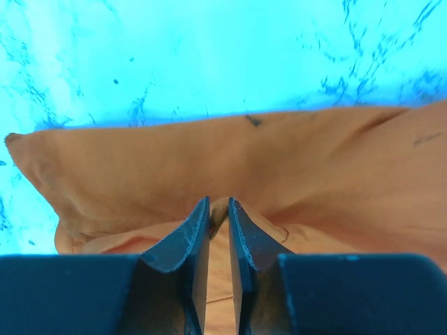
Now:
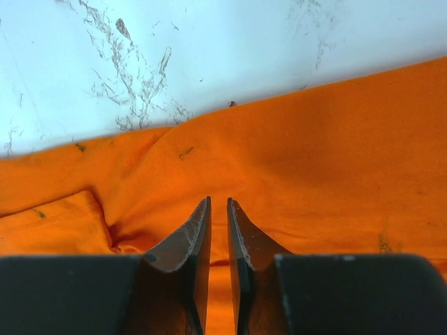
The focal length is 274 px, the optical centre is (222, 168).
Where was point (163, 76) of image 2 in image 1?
[417, 30]
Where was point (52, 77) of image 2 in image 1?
[238, 19]
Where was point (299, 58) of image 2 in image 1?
out of view
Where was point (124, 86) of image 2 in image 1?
[350, 39]
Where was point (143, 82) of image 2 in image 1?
[383, 35]
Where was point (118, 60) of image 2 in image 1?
[352, 4]
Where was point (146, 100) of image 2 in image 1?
[379, 59]
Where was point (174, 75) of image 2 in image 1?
[436, 29]
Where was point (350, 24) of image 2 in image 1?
out of view
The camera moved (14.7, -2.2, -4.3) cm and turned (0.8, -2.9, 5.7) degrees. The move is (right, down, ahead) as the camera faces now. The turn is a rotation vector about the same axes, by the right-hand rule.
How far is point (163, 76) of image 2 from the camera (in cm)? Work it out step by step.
In image 1: (417, 30)
Lens distortion: small
Without the rotation = (417, 30) rotated by (-0.8, 2.9, -5.7) degrees = (422, 10)
Disparity in x = 422 - 163 = 259 px
Pixels from centre = 422 - 222 = 200 px
Depth = (focal length * move right - pixels from centre * move ahead) / disparity = (274 * 14.7 - 200 * (-4.3)) / 259 = (4027.8 - (-860)) / 259 = 4887.8 / 259 = 18.9 cm
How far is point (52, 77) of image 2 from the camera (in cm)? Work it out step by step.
In image 1: (238, 19)
Lens distortion: small
Without the rotation = (238, 19) rotated by (-0.8, 2.9, -5.7) degrees = (237, 22)
Disparity in x = 237 - 52 = 185 px
Pixels from centre = 237 - 222 = 15 px
Depth = (focal length * move right - pixels from centre * move ahead) / disparity = (274 * 14.7 - 15 * (-4.3)) / 185 = (4027.8 - (-64.5)) / 185 = 4092.3 / 185 = 22.1 cm
